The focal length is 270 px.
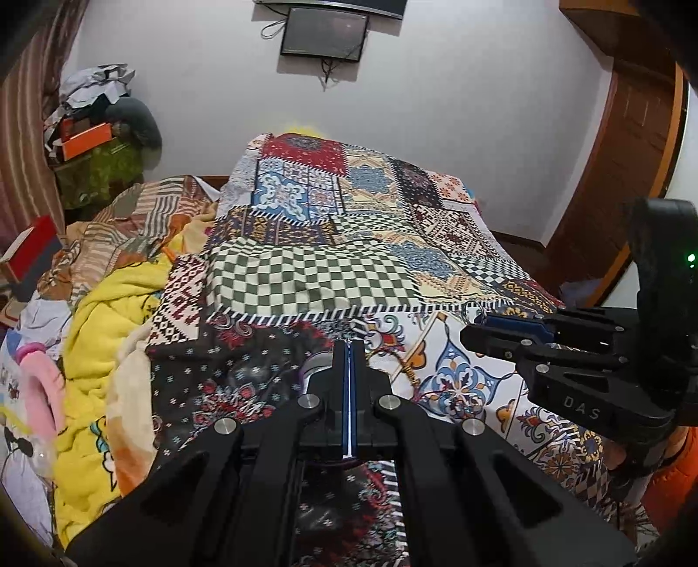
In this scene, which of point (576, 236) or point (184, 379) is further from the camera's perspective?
point (576, 236)

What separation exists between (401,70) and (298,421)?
1560 mm

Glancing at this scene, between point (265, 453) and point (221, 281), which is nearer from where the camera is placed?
point (265, 453)

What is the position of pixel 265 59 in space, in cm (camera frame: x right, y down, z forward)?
(-42.8, -112.4, 96.2)

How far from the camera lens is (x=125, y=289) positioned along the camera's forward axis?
0.30m

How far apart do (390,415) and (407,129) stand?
62.06 inches

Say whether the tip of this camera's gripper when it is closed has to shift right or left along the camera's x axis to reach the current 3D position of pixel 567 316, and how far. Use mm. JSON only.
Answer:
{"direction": "right", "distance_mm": 147}

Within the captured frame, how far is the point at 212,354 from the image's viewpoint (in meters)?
0.22

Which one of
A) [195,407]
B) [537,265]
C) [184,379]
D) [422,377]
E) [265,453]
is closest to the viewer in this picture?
[265,453]

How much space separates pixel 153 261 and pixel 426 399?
68.6 cm

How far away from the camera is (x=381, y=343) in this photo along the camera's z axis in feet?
0.90

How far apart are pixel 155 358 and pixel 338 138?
4.687 feet

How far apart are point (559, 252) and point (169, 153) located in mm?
2905

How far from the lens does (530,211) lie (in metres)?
1.78

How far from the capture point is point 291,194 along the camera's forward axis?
0.57 m

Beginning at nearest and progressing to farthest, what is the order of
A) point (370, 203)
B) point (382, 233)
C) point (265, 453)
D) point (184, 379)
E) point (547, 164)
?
point (265, 453), point (184, 379), point (382, 233), point (370, 203), point (547, 164)

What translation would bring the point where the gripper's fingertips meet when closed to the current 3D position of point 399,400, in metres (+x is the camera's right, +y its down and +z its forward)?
(0.016, 0.004, -0.050)

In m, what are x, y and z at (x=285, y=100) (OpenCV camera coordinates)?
(-0.339, -0.948, 1.145)

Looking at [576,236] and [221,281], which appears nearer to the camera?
[221,281]

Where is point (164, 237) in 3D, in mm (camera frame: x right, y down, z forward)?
(-563, -131, 664)

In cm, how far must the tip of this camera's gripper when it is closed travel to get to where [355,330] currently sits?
15.2

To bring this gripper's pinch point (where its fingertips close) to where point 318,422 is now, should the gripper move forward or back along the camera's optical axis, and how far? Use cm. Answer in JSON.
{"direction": "back", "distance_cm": 5.6}

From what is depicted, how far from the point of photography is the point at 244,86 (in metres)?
1.05

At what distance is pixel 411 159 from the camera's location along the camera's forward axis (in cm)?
146.2

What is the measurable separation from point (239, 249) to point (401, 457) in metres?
0.33

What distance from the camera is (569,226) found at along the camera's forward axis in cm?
158.5

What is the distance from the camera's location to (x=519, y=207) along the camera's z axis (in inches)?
68.78
